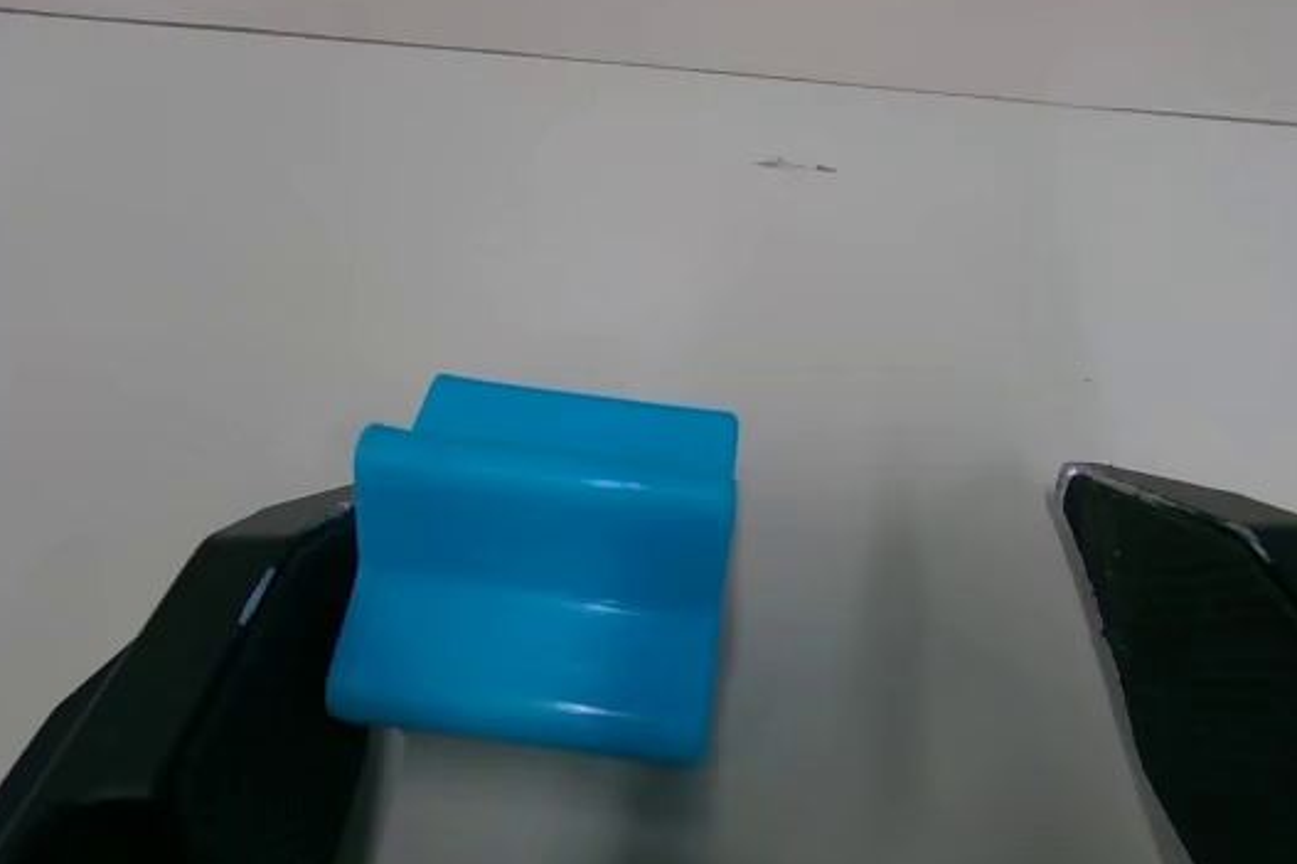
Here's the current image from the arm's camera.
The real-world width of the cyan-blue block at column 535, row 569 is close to 3 centimeters.
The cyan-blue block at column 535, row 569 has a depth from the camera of 8 centimeters.
